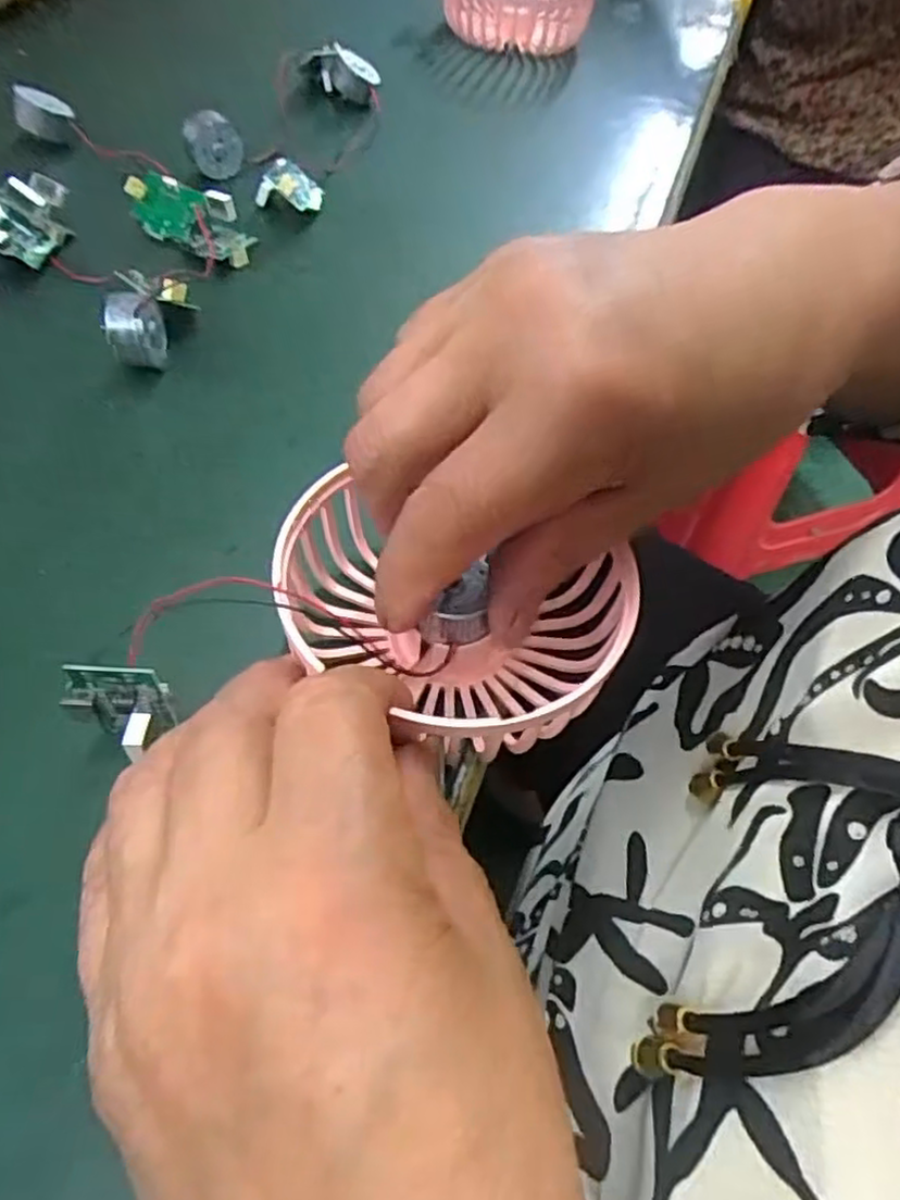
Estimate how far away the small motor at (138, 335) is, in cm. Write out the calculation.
Edges: (134, 291), (135, 368)
Physical size ~ 2.7 cm
Size in pixels = sqrt((135 - 134)**2 + (368 - 291)**2) = 77 px
Focal length ~ 770 px
Distance = focal length * physical size / size in pixels = 770 * 2.7 / 77 = 27.0 cm
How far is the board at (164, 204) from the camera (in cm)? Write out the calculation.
Edges: (124, 183), (202, 210)
Physical size ~ 3.3 cm
Size in pixels = sqrt((202 - 124)**2 + (210 - 183)**2) = 83 px
Distance = focal length * physical size / size in pixels = 770 * 3.3 / 83 = 30.6 cm
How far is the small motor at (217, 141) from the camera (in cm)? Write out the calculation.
Edges: (214, 110), (214, 182)
Physical size ~ 3.2 cm
Size in pixels = 182 - 110 = 72 px
Distance = focal length * physical size / size in pixels = 770 * 3.2 / 72 = 34.2 cm
